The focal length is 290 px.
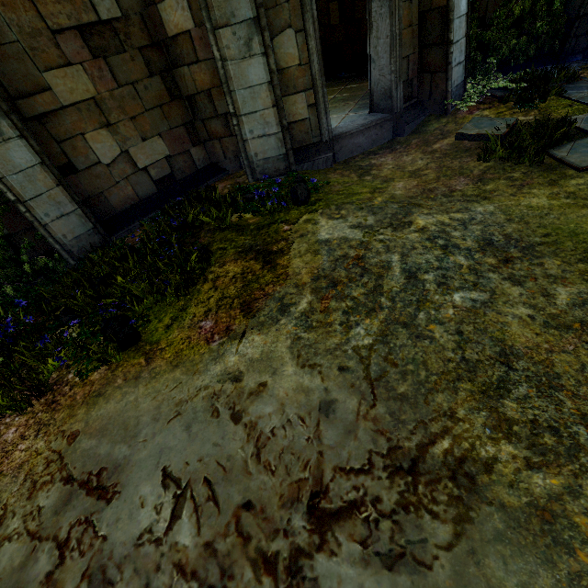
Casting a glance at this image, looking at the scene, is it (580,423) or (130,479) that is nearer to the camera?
(580,423)

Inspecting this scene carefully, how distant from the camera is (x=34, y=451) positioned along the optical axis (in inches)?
105

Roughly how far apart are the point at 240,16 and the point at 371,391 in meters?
5.75

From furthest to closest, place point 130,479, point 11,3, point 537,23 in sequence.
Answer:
point 537,23 > point 11,3 > point 130,479

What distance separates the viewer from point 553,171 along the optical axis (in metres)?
4.41

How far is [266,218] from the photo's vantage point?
4855 mm

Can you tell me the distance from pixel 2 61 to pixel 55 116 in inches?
30.7

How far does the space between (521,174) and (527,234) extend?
1744 millimetres

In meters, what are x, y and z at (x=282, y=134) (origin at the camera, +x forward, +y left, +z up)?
(5.54, 0.22, 3.01)

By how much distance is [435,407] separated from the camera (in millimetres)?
2238

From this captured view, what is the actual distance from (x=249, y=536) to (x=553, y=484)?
1.87 meters

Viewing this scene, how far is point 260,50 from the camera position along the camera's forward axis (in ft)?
15.8

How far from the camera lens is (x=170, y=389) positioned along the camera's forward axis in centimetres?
285

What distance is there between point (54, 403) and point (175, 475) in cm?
174

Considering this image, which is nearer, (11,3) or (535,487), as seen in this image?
(535,487)

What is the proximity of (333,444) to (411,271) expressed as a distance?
2.04 m

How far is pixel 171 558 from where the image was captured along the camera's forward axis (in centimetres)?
192

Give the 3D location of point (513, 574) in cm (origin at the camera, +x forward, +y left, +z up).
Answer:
(152, -113, -145)

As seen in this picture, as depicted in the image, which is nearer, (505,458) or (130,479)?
(505,458)

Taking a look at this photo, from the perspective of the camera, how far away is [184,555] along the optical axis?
6.28ft

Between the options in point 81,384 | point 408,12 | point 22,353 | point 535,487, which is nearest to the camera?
point 535,487

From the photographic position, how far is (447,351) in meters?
2.54

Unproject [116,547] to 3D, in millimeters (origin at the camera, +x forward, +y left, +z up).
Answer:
(2023, 1224, -1742)
